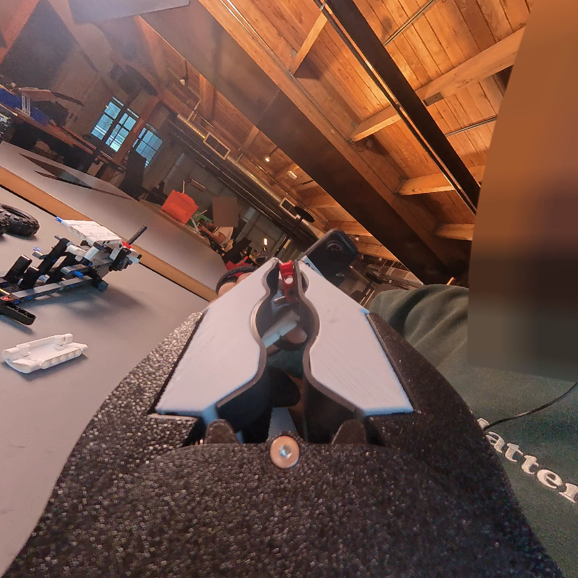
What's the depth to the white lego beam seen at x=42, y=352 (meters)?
Roughly 0.22 m.
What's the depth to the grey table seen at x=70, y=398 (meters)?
Roughly 0.20 m.
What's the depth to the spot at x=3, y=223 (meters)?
Roughly 0.34 m.
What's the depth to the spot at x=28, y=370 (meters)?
Roughly 0.20 m.
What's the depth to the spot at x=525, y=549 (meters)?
Roughly 0.04 m.
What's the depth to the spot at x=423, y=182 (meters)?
Roughly 3.90 m.
